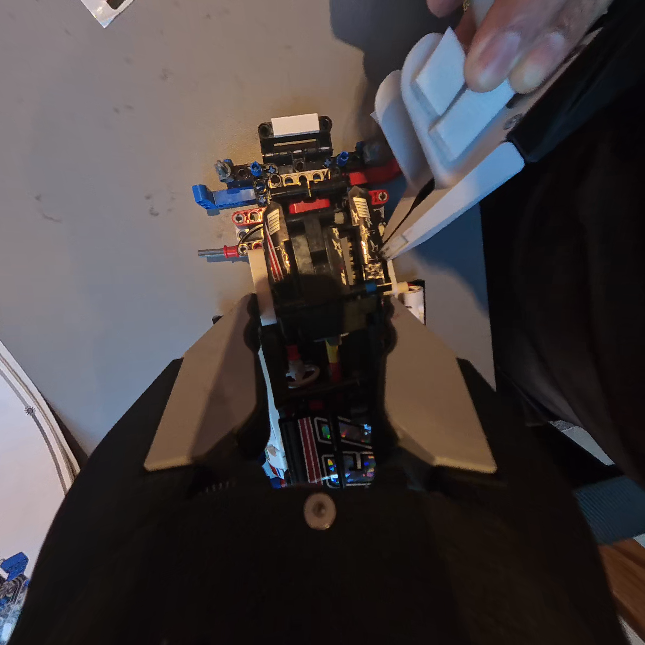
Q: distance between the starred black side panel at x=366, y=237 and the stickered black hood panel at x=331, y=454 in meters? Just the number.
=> 0.114
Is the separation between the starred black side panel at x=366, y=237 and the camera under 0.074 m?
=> No
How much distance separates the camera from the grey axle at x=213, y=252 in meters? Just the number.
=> 0.164
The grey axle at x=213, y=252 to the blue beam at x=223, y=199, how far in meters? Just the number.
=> 0.031
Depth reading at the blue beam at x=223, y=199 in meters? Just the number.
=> 0.158
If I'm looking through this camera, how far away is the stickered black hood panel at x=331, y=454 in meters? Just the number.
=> 0.141
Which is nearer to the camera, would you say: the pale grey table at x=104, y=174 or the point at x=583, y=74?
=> point at x=583, y=74
